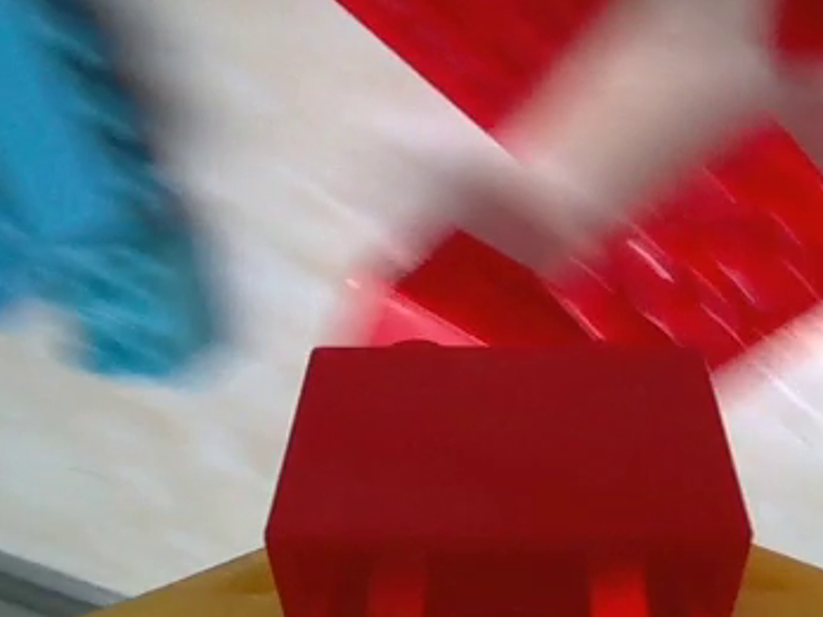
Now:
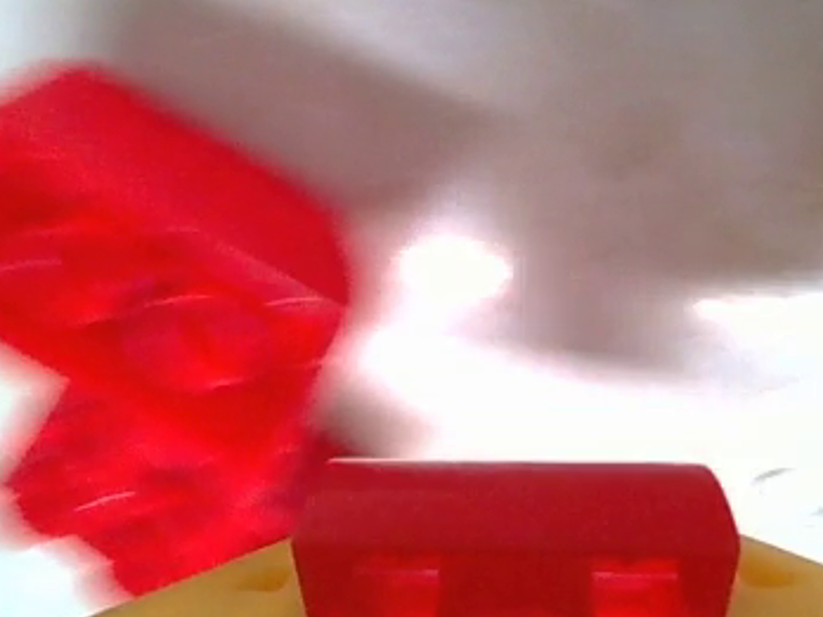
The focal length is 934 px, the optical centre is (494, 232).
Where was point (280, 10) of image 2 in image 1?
out of view
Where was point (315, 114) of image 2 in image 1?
out of view
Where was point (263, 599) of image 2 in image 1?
on the gripper
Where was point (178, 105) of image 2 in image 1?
out of view
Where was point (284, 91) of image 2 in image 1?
out of view
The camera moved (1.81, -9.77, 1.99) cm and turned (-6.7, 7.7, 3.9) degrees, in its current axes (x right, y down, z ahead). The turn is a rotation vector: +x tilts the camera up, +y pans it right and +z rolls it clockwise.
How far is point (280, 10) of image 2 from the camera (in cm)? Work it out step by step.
Same point in image 1: out of view, so can't triangulate
Depth ≈ 10.9 cm
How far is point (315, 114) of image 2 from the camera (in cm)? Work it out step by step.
Same point in image 1: out of view, so can't triangulate
Depth ≈ 11.4 cm
